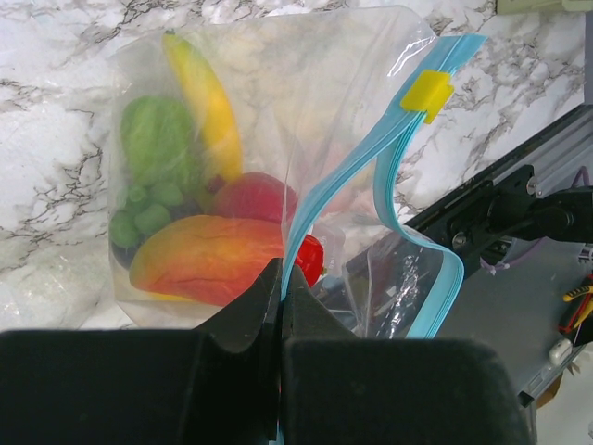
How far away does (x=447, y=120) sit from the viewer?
0.47 metres

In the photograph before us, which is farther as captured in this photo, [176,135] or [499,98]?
[499,98]

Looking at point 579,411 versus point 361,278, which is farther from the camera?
point 579,411

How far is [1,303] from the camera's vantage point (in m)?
0.28

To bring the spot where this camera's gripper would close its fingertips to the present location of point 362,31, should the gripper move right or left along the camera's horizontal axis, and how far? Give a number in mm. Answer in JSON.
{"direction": "right", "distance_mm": 72}

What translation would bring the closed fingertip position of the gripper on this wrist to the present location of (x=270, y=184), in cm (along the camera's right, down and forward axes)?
(-1.9, -5.6, 17.0)

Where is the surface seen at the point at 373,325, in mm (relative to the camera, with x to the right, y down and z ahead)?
(97, 129, 471)

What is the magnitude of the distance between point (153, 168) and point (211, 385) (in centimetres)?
28.5

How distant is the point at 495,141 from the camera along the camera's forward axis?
1.722 ft

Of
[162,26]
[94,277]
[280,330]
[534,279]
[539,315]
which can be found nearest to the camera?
[280,330]

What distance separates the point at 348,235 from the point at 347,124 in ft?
0.41

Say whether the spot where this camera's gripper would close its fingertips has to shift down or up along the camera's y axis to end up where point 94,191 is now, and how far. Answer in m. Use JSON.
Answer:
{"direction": "up", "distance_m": 0.047}

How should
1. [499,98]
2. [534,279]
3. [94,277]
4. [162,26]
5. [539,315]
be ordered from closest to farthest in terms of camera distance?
[162,26] → [94,277] → [499,98] → [534,279] → [539,315]

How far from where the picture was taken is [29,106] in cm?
25.5

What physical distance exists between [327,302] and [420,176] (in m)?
0.20

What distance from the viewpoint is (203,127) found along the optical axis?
0.31 metres

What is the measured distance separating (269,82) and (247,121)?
0.04 metres

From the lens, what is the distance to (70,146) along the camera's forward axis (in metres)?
0.27

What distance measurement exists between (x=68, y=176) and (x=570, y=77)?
71.5 centimetres

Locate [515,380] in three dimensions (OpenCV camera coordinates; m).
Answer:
(0.450, 0.319, 0.746)

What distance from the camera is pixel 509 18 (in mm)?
476

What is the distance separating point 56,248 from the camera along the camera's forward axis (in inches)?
11.21

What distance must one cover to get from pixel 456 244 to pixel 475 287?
11.5cm

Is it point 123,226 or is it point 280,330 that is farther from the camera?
point 123,226

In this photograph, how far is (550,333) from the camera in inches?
30.43

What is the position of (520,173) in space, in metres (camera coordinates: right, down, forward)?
(0.346, -0.083, 0.562)

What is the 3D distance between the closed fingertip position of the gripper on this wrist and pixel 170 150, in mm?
199
